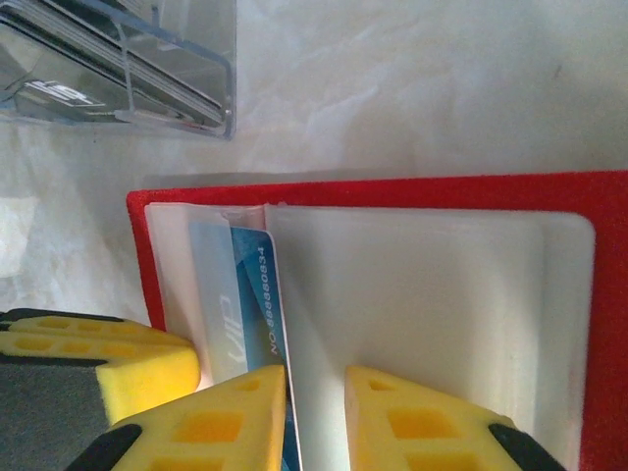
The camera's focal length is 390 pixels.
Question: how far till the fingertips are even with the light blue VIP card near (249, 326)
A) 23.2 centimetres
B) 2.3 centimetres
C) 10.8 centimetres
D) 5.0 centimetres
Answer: B)

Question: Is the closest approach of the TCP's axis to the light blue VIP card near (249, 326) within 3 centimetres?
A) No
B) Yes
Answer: B)

